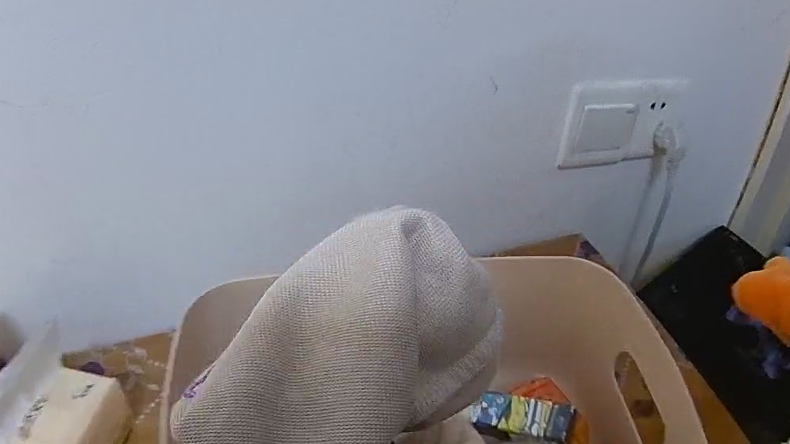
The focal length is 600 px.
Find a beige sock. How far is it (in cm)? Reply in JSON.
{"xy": [344, 379], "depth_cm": 11.3}
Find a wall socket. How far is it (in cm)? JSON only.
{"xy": [623, 121], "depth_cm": 50.4}
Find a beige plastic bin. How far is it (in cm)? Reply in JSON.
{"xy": [663, 411], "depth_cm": 32.1}
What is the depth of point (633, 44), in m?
0.45
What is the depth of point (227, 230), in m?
0.46
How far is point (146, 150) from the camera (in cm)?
39.4
